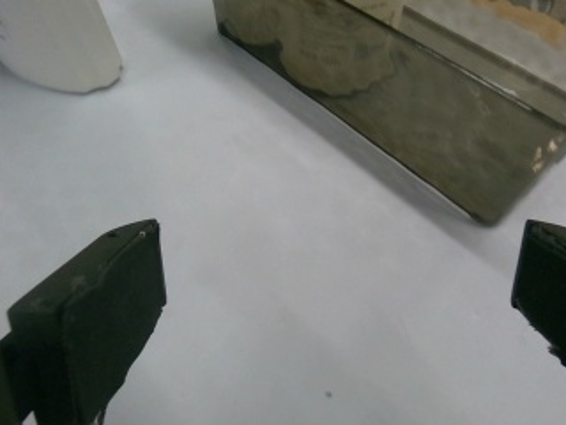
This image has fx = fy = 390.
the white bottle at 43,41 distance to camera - 9.4 inches
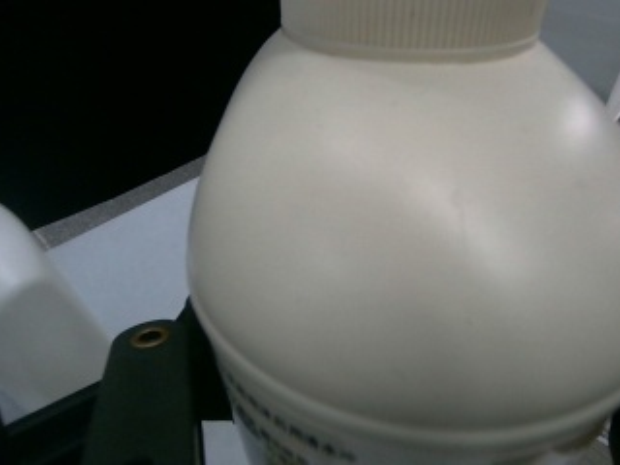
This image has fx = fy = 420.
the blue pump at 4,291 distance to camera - 6.9 inches
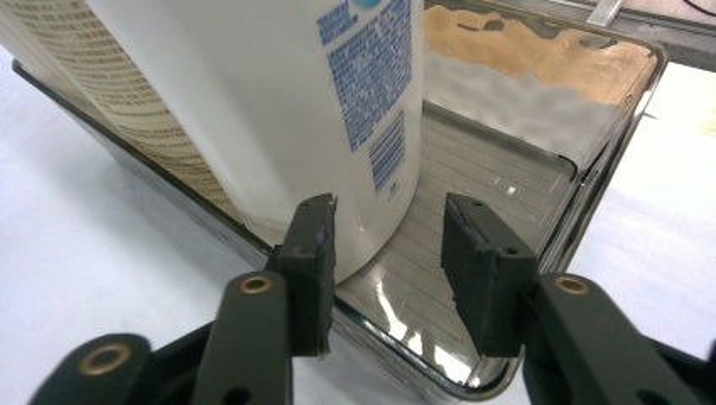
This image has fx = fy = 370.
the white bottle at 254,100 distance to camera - 3.4 inches
